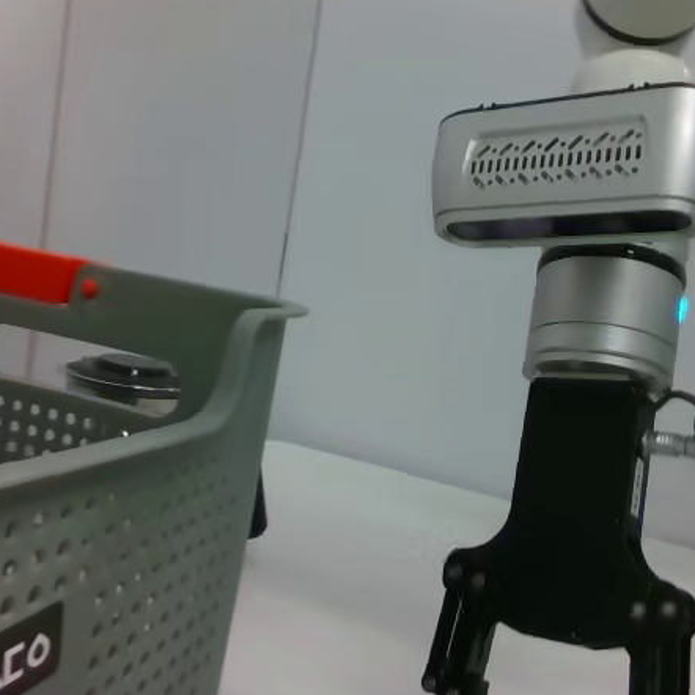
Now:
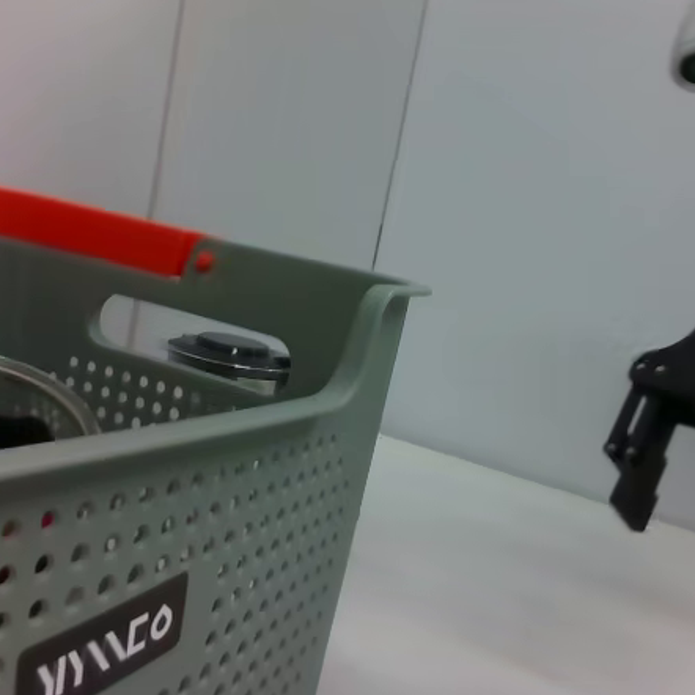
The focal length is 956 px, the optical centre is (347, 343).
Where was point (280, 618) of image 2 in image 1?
[168, 638]
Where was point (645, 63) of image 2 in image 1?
[530, 76]
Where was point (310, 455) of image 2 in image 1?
[190, 477]
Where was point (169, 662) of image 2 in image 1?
[49, 688]
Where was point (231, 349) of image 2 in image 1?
[131, 371]
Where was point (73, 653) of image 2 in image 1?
out of view
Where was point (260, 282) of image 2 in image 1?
[146, 307]
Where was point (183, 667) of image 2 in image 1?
[65, 692]
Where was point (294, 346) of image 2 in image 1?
[180, 369]
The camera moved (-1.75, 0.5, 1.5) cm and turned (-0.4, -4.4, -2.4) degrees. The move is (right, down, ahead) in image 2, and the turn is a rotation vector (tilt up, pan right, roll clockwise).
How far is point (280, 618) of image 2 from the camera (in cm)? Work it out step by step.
Match in image 1: (168, 638)
Lens distortion: small
Without the rotation = (168, 638) rotated by (0.4, 4.4, 2.4) degrees = (232, 621)
Disparity in x = 232 - 280 = -48 px
Pixels from centre = 232 - 347 = -115 px
Depth = (focal length × move right - pixels from centre × move ahead) / disparity = (956 × (-1.75) - (-115) × 1.5) / (-48) = (-1673 - (-172.5)) / (-48) = -1500.5 / (-48) = 31.3 cm
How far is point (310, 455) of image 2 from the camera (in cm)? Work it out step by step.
Match in image 1: (190, 477)
Lens distortion: small
Without the rotation = (190, 477) rotated by (0.4, 4.4, 2.4) degrees = (259, 464)
Disparity in x = 259 - 310 = -51 px
Pixels from centre = 259 - 347 = -88 px
Depth = (focal length × move right - pixels from centre × move ahead) / disparity = (956 × (-1.75) - (-88) × 1.5) / (-51) = (-1673 - (-132)) / (-51) = -1541 / (-51) = 30.2 cm
